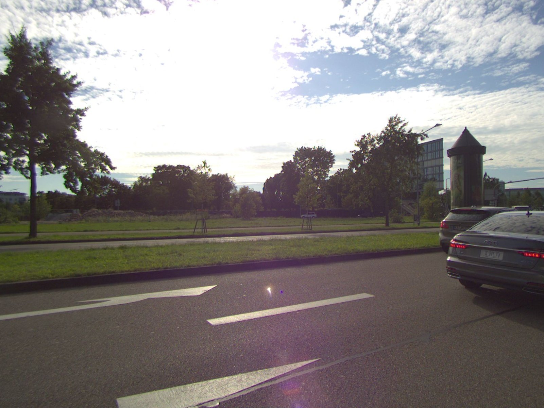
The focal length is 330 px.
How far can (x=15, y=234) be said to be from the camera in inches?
781

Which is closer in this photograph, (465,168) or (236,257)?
(236,257)

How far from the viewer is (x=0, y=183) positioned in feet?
62.7

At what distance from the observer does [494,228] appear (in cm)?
498

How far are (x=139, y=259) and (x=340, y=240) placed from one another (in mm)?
7141

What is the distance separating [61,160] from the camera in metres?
18.0

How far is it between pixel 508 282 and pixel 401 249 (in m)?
6.36

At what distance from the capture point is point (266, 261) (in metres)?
8.28

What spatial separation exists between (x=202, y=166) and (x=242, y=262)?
651 inches

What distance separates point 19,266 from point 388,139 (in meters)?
31.7

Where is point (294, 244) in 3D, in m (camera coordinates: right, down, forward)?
(0.74, 1.28, 11.03)

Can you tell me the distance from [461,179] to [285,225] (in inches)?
654

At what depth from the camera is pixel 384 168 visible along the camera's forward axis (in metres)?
35.6

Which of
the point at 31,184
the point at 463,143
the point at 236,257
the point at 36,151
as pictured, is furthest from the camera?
the point at 36,151

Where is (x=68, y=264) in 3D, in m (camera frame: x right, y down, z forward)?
(-4.21, 1.21, 6.79)

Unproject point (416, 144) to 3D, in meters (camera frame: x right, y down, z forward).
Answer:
(13.95, -5.49, 32.73)

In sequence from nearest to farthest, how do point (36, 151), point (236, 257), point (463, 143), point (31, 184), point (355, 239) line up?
point (236, 257), point (355, 239), point (463, 143), point (31, 184), point (36, 151)

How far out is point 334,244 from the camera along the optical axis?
10.5 metres

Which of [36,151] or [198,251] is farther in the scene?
[36,151]

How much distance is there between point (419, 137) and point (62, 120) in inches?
1188

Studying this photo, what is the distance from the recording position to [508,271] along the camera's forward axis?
4798 mm

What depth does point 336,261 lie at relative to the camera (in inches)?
355

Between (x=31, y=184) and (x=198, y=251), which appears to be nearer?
(x=198, y=251)
